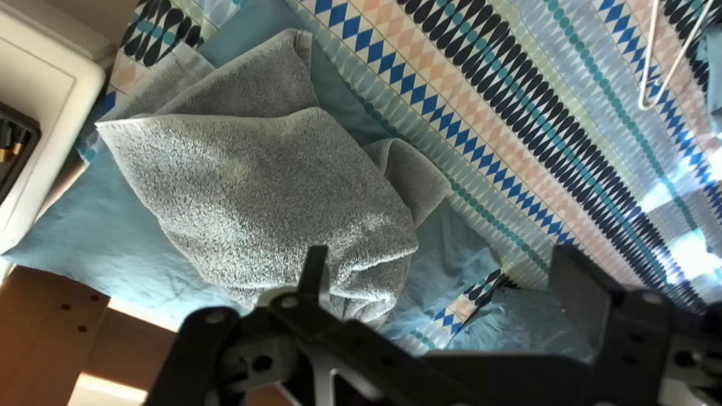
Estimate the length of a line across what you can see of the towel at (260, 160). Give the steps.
Real size ≈ 43.2 cm
Edge pixels: (163, 58), (395, 302)
Size in the image = √((395 - 163)² + (302 - 58)²) = 337 px
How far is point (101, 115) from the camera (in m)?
0.513
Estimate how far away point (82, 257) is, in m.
0.494
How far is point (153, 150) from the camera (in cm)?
43.2
